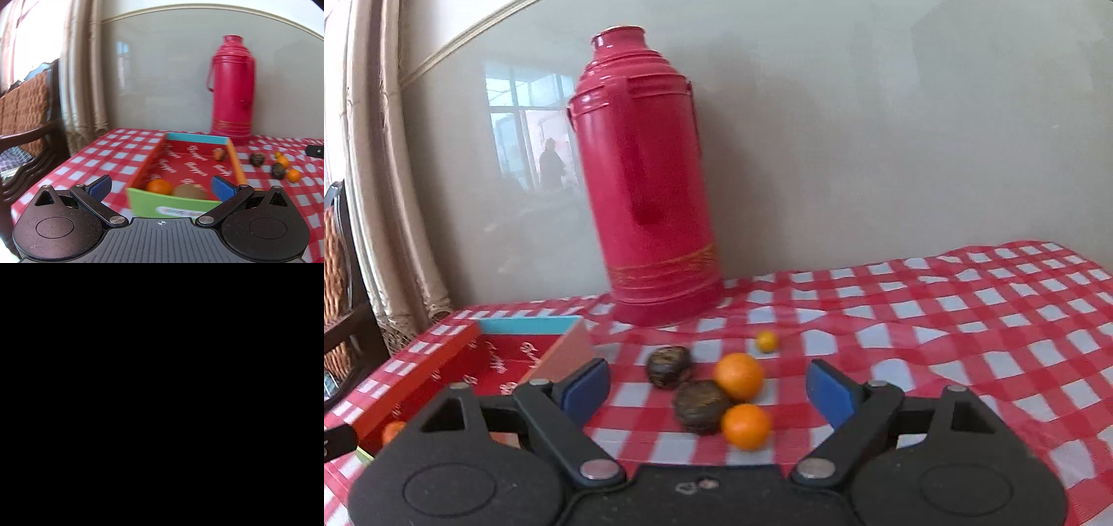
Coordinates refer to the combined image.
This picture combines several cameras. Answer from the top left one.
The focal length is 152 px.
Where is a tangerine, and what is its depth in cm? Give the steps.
Pixel: (159, 186)
Edge pixels: (147, 183), (172, 188)
Size in the image = √((172 − 147)² + (188 − 183)²) = 25 px
Real size ≈ 4.0 cm
Distance from the camera = focal length × real size ÷ size in the image = 152 × 4.0 ÷ 25 = 24.3 cm
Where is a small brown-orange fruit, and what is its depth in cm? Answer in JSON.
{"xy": [218, 154], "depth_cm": 35.9}
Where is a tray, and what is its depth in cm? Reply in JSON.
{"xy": [238, 168], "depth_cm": 23.6}
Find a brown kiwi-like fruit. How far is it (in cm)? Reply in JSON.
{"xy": [190, 191], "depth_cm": 20.7}
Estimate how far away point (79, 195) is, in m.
0.08
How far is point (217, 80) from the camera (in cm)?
42.7
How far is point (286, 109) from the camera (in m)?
0.48
